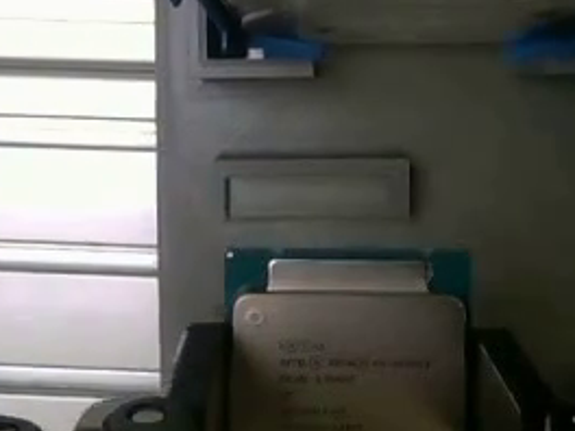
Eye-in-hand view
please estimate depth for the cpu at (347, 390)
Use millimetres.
145 mm

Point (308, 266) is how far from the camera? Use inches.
6.0 in

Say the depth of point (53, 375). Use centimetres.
27.9 cm

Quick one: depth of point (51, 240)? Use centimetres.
27.2 cm

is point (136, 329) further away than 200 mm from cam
Yes

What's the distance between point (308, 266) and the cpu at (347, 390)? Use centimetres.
2.2 cm

